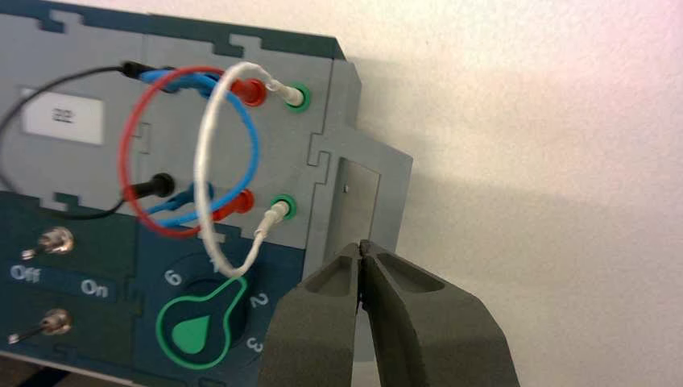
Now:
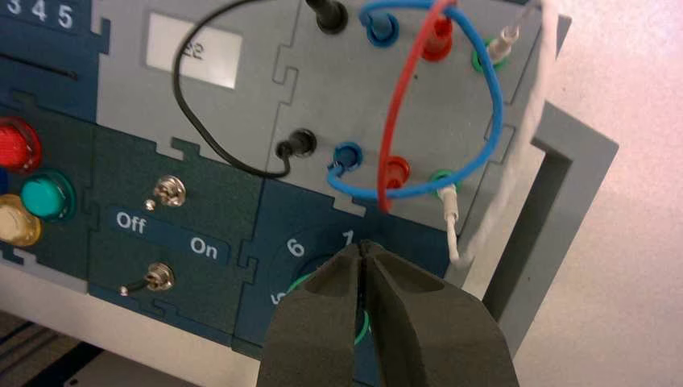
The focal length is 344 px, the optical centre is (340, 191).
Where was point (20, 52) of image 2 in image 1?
out of view
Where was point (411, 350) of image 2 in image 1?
on the gripper
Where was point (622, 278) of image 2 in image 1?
[514, 210]
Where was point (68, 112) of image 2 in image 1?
out of view
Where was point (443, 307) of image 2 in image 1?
on the gripper
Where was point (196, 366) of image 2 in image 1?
out of view
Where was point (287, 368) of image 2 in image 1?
on the gripper
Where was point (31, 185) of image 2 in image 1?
out of view
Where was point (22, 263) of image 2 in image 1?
out of view
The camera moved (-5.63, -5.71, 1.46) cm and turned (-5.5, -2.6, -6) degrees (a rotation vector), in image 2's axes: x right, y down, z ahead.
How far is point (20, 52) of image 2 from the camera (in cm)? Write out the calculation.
In image 1: out of view, so can't triangulate
Depth ~ 18.1 cm
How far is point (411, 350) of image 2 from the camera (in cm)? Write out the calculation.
In image 1: it moves with the camera, so can't triangulate
Depth ~ 7.5 cm
